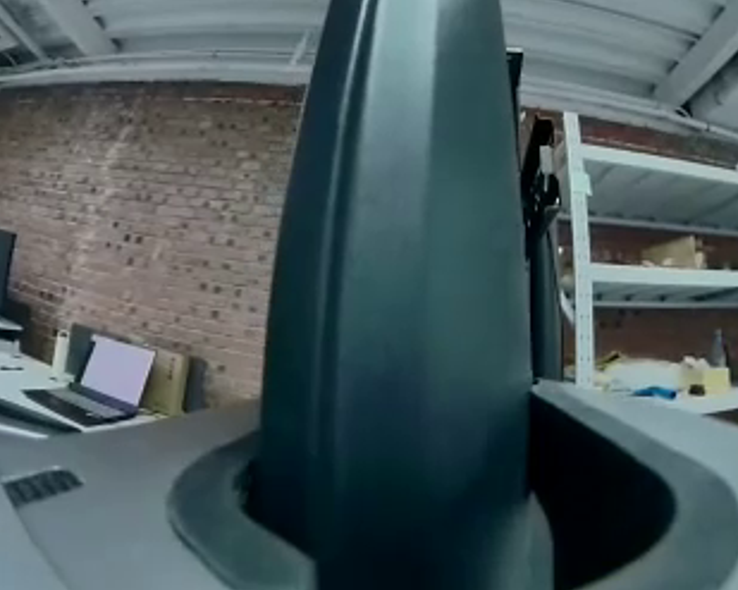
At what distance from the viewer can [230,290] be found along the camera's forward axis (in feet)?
5.711

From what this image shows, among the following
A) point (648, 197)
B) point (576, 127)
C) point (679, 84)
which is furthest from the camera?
point (679, 84)

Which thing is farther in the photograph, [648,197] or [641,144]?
[641,144]

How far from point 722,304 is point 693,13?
163.7 cm

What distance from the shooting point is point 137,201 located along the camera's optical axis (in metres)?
1.871

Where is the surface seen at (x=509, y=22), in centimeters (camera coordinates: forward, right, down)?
(146.8, 71.5, -145.6)

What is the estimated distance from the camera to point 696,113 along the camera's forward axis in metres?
1.429

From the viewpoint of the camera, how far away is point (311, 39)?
185.7 centimetres

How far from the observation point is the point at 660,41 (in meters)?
1.252

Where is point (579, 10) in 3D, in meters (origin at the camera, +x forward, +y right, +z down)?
(1.258, 1.042, -1.444)

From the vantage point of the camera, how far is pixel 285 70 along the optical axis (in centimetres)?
170.9

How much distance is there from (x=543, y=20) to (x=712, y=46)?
0.988m

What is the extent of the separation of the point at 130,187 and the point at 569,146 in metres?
2.233

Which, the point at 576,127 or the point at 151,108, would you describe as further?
the point at 151,108

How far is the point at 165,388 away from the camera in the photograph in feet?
4.898

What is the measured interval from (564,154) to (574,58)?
44.88 inches

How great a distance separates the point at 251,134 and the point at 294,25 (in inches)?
29.66

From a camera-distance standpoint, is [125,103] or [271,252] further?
[125,103]

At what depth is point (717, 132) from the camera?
137.6 centimetres

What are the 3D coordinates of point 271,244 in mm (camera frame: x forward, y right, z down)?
(1748, -475, -230)

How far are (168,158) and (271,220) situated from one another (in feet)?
2.545

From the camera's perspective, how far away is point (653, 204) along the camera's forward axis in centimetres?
125.1

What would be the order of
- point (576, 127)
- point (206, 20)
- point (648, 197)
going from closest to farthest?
point (576, 127) → point (648, 197) → point (206, 20)
